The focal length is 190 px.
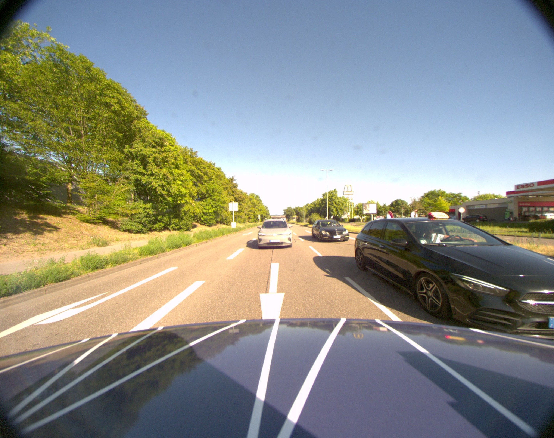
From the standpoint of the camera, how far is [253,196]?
76.7 meters

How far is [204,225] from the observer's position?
30.0 metres

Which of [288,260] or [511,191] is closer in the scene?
[288,260]

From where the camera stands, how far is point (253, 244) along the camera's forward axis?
13640mm

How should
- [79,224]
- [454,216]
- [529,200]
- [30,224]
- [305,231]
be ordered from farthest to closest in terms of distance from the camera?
[454,216] → [529,200] → [305,231] → [79,224] → [30,224]

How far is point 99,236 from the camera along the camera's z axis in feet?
39.8

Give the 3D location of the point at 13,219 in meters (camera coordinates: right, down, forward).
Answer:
(-13.35, -0.08, 9.81)

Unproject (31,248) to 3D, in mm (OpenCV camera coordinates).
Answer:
(-10723, 1193, 8458)

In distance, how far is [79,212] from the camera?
14.4m

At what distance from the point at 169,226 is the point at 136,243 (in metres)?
6.57

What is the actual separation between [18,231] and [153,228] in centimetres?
744

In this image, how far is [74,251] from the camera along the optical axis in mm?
9289

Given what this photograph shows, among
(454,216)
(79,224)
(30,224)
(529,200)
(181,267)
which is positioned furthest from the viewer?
(454,216)

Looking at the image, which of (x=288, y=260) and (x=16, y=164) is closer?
(x=288, y=260)

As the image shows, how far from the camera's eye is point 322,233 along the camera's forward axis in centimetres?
1287

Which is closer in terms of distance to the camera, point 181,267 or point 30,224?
point 181,267

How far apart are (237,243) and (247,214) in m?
53.5

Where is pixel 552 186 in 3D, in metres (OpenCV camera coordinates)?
(34.82, -4.42, 24.70)

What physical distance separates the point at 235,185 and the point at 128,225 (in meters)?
31.8

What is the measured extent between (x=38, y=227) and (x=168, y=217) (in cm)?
812

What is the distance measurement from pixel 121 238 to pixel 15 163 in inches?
238

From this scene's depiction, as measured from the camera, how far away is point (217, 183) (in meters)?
31.1

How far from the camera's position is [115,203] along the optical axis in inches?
628
